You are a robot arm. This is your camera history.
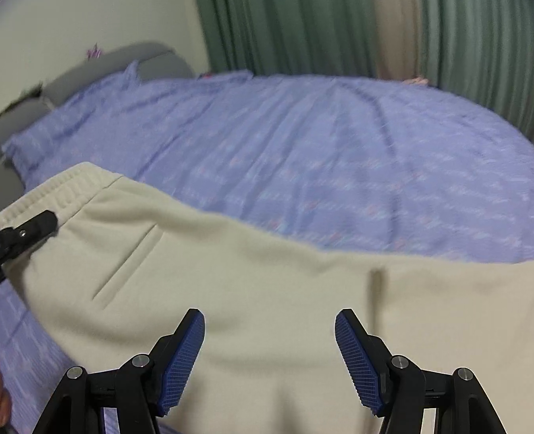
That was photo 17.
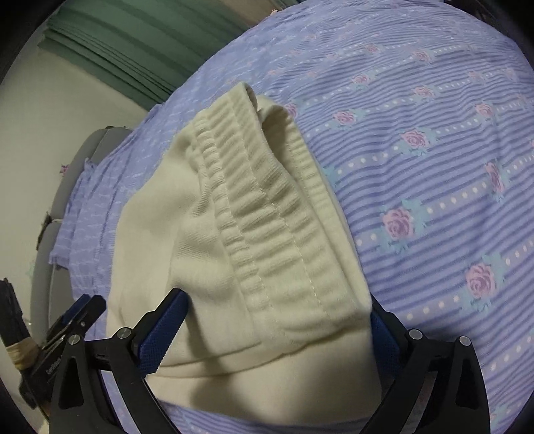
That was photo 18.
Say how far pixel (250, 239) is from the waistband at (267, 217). 0.013 m
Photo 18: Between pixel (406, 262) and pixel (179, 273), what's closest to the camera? pixel (406, 262)
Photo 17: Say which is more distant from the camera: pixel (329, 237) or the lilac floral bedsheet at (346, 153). the lilac floral bedsheet at (346, 153)
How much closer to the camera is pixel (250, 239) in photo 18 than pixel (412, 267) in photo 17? 0.141 m
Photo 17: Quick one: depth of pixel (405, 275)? 0.234 m
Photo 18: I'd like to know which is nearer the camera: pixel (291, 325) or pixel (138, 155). pixel (291, 325)
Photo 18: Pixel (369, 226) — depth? 0.105 m
